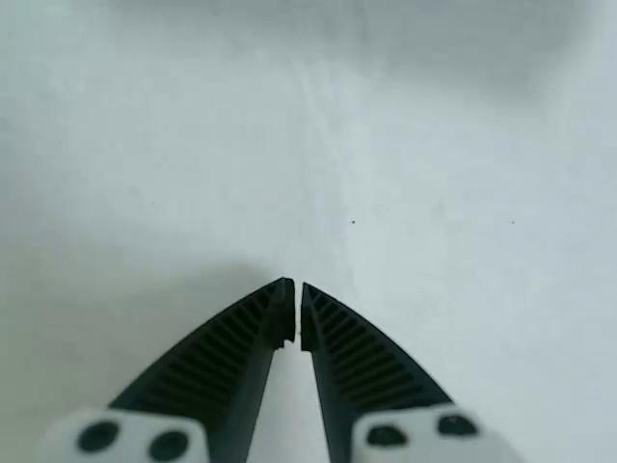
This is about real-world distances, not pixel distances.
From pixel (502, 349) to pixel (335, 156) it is 8.3 cm.
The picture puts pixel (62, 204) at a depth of 12.5 cm.
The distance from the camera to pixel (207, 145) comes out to 13.2 cm.
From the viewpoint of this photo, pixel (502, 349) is 14.3 cm away.
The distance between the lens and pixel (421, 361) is 13.9 cm.
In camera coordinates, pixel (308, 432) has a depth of 13.2 cm.
